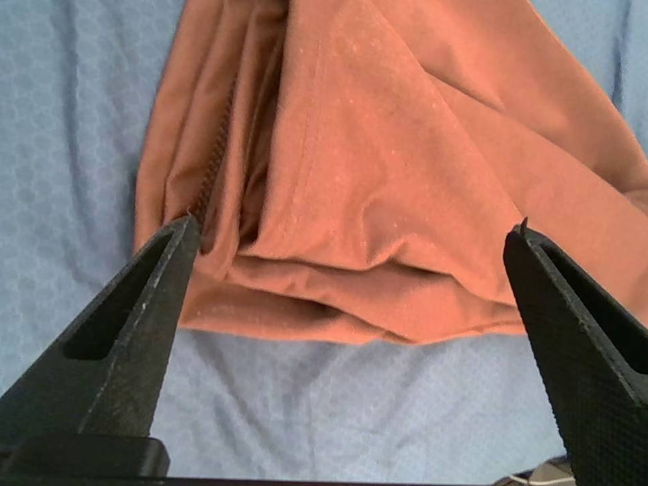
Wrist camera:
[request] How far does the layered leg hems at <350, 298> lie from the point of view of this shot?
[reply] Approximately 22.6 cm.
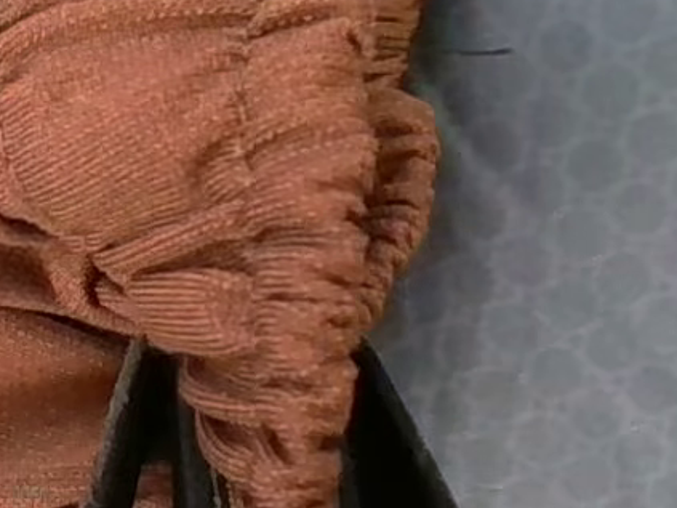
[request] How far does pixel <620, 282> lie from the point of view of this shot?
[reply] Approximately 14.1 cm.
